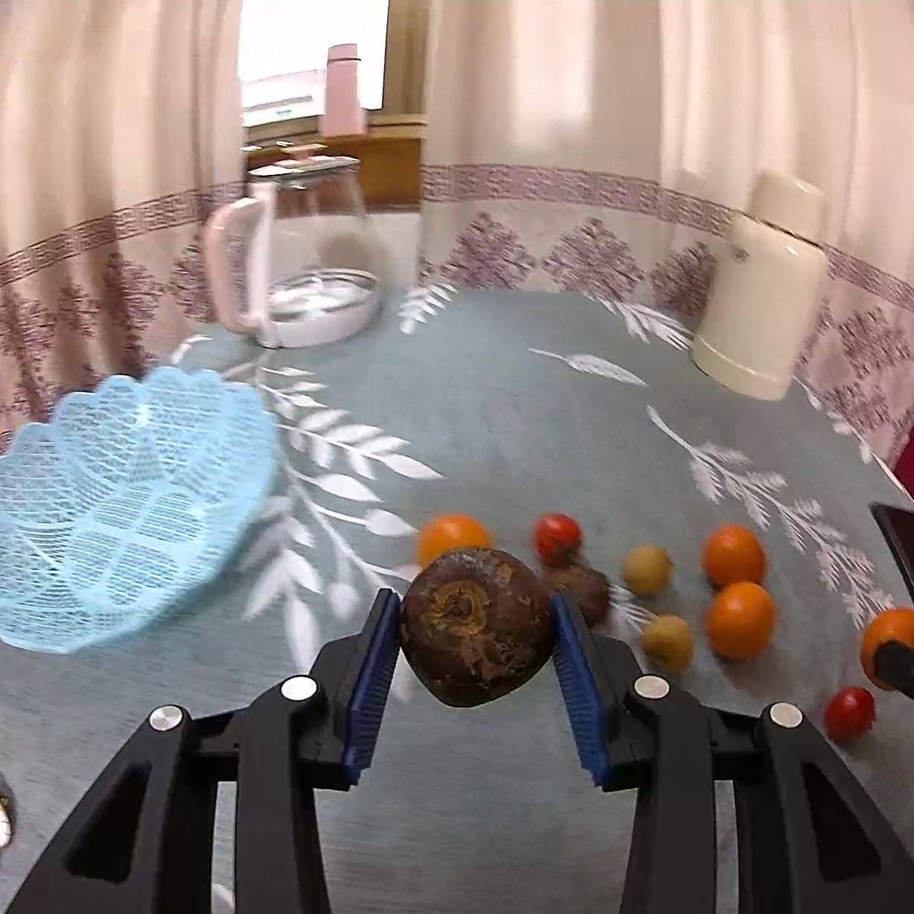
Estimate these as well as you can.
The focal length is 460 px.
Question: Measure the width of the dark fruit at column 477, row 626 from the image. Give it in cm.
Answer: 3.9 cm

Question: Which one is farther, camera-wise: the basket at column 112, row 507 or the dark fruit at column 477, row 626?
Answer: the basket

